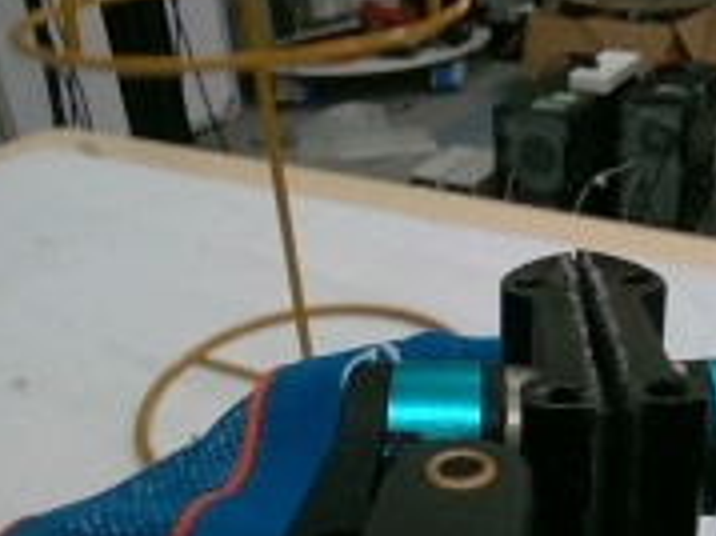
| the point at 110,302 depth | 52.2 centimeters |
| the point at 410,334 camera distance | 45.5 centimeters |
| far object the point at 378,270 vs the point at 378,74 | the point at 378,74 |
